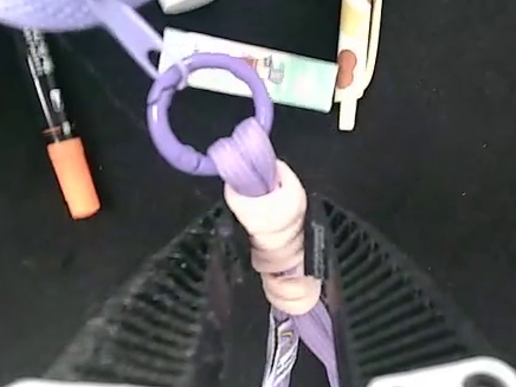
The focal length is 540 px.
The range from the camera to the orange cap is 17.8 cm.
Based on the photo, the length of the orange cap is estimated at 2.6 cm.
